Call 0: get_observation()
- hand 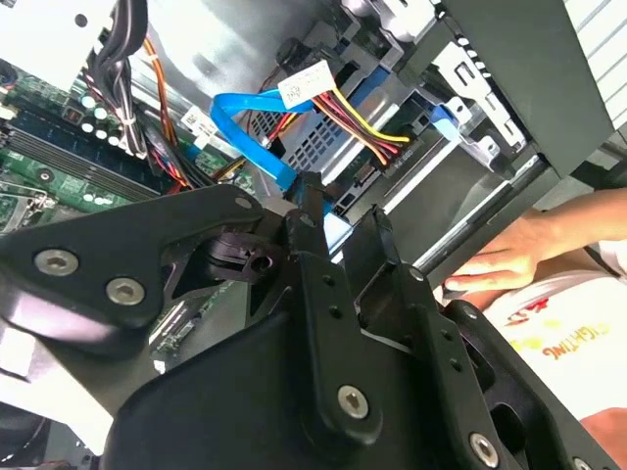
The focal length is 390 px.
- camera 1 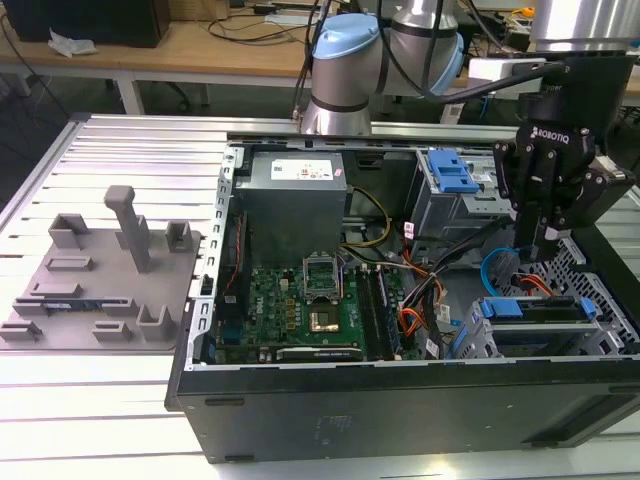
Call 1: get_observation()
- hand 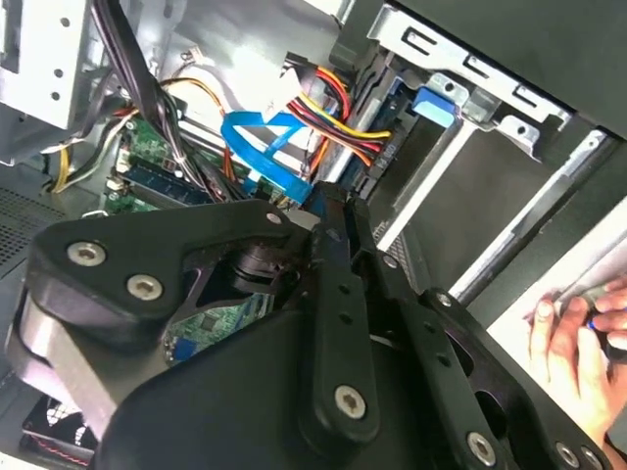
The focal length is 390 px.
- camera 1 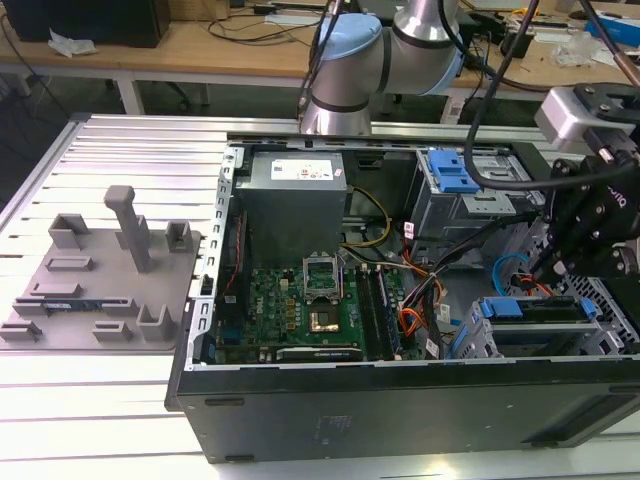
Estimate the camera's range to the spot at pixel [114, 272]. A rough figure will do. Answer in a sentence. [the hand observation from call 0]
Looking through the camera, the spot at pixel [114, 272] is about 68 mm away.
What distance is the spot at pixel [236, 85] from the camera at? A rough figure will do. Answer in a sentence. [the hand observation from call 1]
The spot at pixel [236, 85] sits 308 mm from the camera.
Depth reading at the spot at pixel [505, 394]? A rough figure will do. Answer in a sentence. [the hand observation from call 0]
The distance from the camera to the spot at pixel [505, 394] is 95 mm.
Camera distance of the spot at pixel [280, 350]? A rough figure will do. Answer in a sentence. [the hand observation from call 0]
The distance between the lens and the spot at pixel [280, 350] is 75 mm.
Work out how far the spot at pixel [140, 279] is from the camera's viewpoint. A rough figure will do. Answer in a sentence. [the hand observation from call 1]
In camera coordinates, the spot at pixel [140, 279] has a depth of 70 mm.
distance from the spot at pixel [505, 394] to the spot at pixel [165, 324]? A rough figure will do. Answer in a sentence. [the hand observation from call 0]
The real-world distance between the spot at pixel [505, 394] and the spot at pixel [165, 324] is approximately 382 mm.
